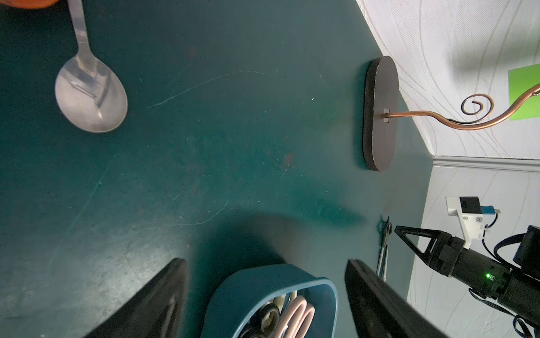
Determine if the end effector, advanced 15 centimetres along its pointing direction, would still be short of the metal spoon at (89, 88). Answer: nope
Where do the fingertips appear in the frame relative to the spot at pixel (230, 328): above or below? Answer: Above
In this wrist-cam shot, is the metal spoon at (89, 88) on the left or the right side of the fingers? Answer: Left!
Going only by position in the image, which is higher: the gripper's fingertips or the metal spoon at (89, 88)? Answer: The metal spoon at (89, 88)
